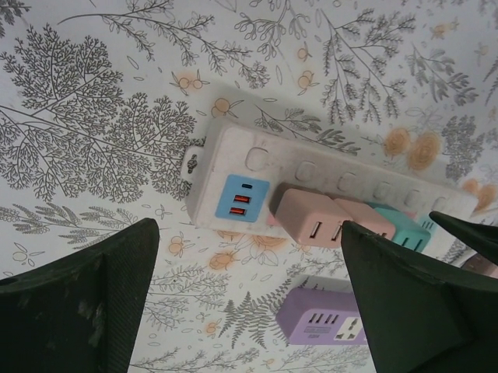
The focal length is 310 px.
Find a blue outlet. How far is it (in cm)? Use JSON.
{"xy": [243, 197], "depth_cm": 21.9}
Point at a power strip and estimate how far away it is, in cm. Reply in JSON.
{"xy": [241, 151], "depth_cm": 20.4}
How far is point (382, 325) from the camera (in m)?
0.100
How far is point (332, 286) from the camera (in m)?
0.344
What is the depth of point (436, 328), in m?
0.071
